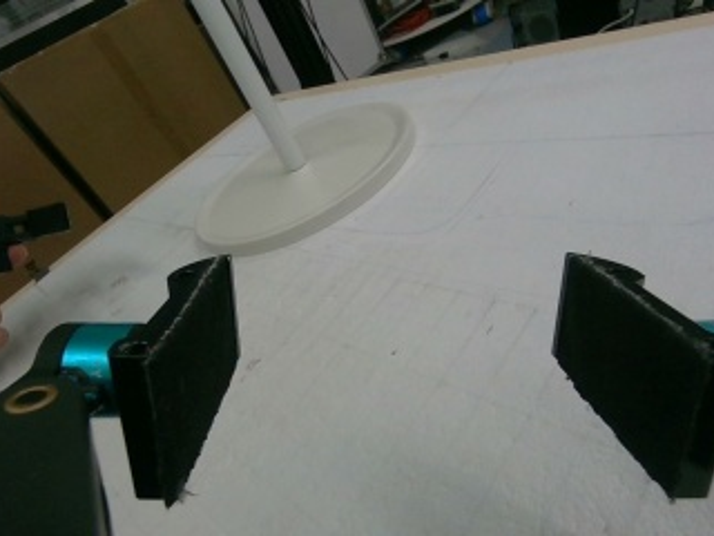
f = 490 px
Quick one: depth of the spot at x=605, y=289, in centimeters? Answer: Estimated at 8.7 cm.
Give the depth of the spot at x=266, y=474 relative to the camera. In centimeters, please. Answer: Somewhere near 20.2 cm.
Not the pixel distance, the real one: how far is the spot at x=378, y=432 from the spot at x=204, y=150, in centimeters? Answer: Approximately 56.1 cm.
Estimate the camera's range to the spot at x=204, y=150. In centimeters, please. Answer: Somewhere near 65.9 cm.
What's the front-to-back distance from the spot at x=706, y=398 to the spot at x=262, y=391, relative to the camera, in centimeters? Answer: It's 17.6 cm farther away.
How far are the spot at x=262, y=391 and the spot at x=266, y=474 from each other, in centimeters? Answer: Approximately 4.8 cm.
depth of the spot at x=456, y=289
In centimeters, please. Answer: 23.8 cm from the camera.
Is the separation between the spot at x=378, y=432 and the camera under 9.1 cm? Answer: No.
